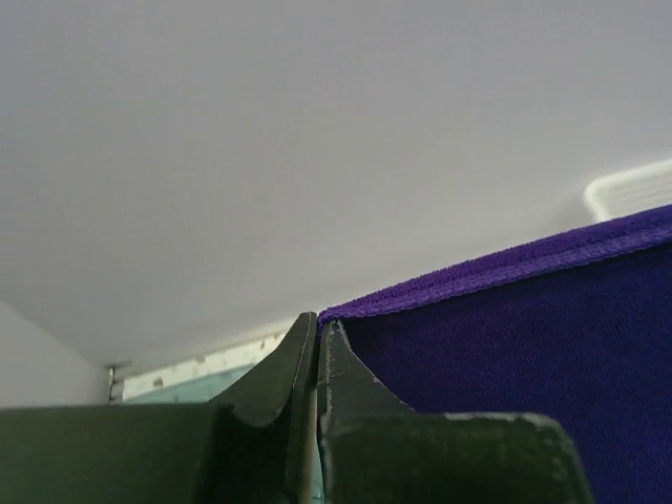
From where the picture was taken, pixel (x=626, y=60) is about 17.1 inches away.
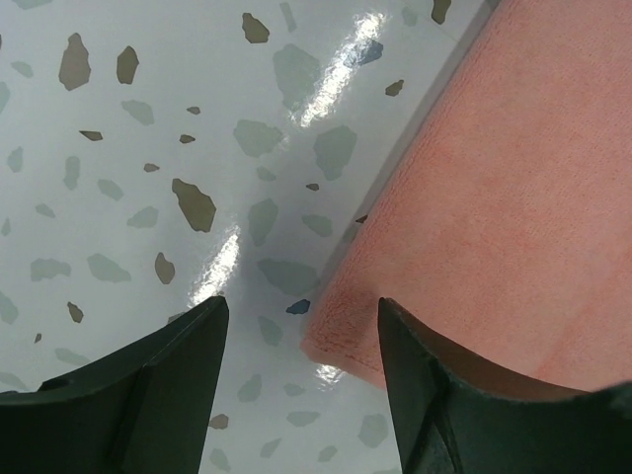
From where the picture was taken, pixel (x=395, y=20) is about 5.7 inches away.
